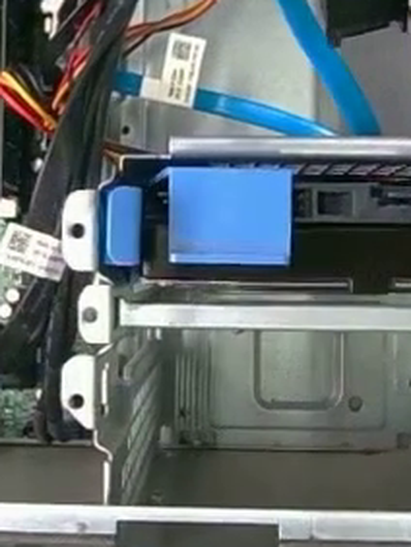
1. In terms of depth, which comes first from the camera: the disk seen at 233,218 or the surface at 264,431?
The disk seen at 233,218
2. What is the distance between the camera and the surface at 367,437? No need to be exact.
Approx. 317 mm
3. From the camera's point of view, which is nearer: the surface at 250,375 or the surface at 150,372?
The surface at 150,372
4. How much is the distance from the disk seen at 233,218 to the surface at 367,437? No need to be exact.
Approx. 181 mm
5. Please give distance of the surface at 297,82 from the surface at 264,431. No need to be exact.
Approx. 144 mm
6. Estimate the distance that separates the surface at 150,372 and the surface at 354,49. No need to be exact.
Approx. 160 mm
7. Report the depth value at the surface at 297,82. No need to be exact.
Approx. 319 mm
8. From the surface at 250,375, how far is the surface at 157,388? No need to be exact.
Approx. 40 mm
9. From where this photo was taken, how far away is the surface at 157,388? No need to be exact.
Approx. 303 mm
